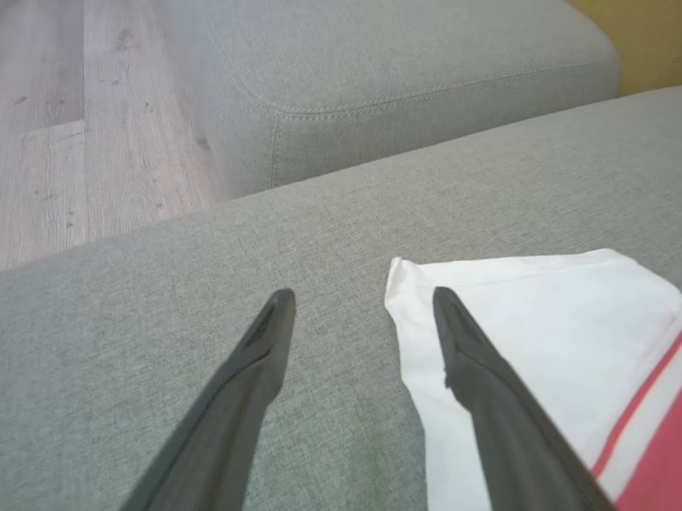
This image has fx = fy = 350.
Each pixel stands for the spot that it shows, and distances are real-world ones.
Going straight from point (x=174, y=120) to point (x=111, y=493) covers 890 mm.
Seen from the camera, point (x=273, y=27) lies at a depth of 393 mm.
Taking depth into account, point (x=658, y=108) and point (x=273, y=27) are 407 mm apart.
